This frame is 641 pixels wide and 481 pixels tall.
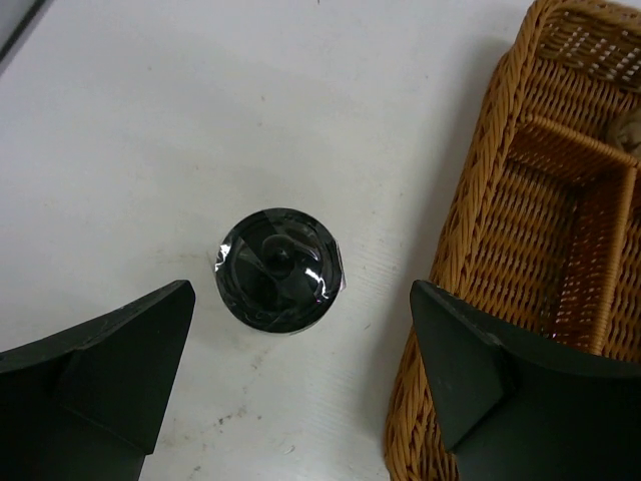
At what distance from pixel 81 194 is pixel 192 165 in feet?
0.283

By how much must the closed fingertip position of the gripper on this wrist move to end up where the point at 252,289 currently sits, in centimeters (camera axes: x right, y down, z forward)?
(-2.4, 0.4, 3.4)

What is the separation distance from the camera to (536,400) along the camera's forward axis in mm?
65

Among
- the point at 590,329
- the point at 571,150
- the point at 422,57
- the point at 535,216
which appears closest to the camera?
the point at 590,329

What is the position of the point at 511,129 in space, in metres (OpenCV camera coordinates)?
(0.139, -0.081, 0.271)

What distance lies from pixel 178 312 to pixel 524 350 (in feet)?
0.343

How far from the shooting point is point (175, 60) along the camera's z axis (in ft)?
1.073

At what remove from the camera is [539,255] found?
30.8cm

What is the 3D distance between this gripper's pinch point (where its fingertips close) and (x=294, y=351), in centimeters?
14.8

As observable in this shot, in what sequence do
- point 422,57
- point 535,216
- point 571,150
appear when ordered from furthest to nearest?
point 422,57 → point 535,216 → point 571,150

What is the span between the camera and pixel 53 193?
294mm

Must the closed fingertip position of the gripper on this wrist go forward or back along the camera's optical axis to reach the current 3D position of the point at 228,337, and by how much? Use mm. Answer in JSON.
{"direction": "forward", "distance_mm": 133}

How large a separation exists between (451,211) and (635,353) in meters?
0.177

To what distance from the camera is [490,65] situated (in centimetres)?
35.2

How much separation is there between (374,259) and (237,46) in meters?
0.216

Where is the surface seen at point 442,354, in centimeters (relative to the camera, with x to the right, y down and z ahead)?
(3.8, 3.2, 11.4)

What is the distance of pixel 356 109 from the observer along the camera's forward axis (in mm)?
331

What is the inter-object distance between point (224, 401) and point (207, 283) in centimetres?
8.5

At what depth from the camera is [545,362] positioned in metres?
0.070

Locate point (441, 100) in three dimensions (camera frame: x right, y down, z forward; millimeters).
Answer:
(112, -127, 339)

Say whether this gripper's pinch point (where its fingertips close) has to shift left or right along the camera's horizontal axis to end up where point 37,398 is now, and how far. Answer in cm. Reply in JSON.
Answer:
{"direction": "left", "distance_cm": 4.3}

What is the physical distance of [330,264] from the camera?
0.192 m

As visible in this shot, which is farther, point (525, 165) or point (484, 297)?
point (525, 165)

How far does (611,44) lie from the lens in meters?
0.318

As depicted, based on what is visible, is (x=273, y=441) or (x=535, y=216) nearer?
(x=273, y=441)

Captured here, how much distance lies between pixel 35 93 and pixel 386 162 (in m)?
0.289
